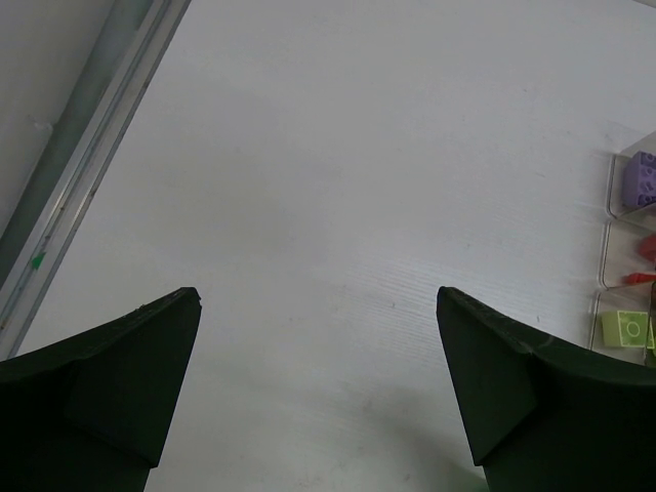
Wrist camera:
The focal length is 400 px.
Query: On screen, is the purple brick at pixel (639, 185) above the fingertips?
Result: Yes.
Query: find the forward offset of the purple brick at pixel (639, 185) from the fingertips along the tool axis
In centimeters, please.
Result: Roughly 22.0 cm.
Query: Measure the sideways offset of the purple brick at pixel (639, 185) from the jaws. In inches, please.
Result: 12.4 in to the right.
